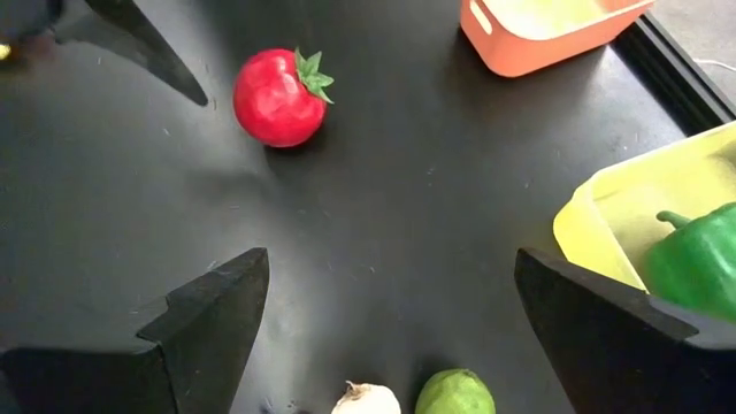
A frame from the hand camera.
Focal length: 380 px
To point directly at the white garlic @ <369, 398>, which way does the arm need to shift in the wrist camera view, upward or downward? Down.
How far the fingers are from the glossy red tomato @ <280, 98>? Around 18.0 centimeters.
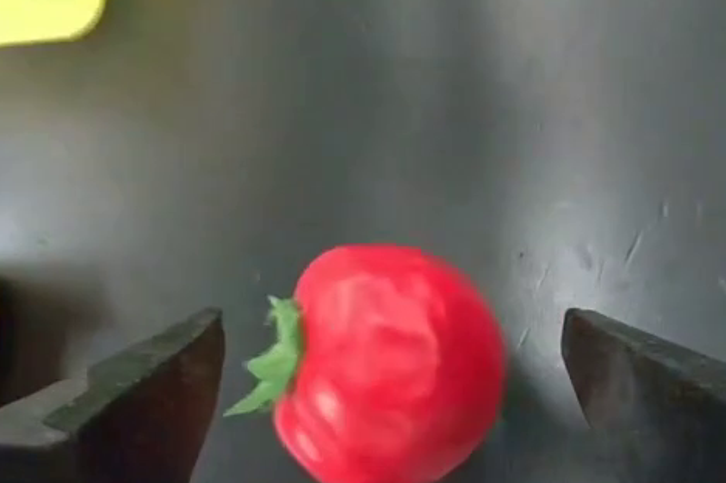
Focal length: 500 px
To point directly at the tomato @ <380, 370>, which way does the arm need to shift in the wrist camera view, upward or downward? Down.
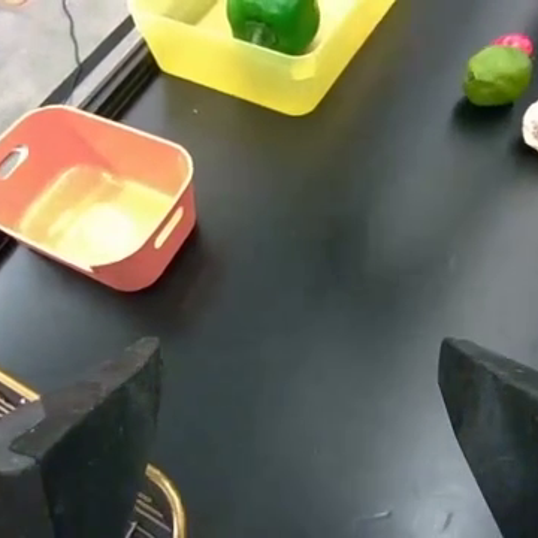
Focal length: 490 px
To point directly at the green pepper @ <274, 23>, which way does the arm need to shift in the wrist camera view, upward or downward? Up.
